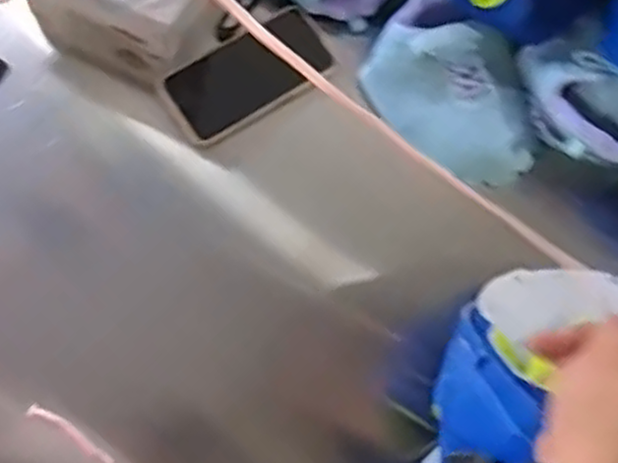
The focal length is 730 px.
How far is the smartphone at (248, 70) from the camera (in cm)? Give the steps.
Edges: (169, 113), (313, 26)
Actual size across the view: about 15.5 cm
Size in pixels = sqrt((313 - 169)^2 + (113 - 26)^2) = 168 px
Distance = focal length * actual size / size in pixels = 730 * 15.5 / 168 = 67.4 cm
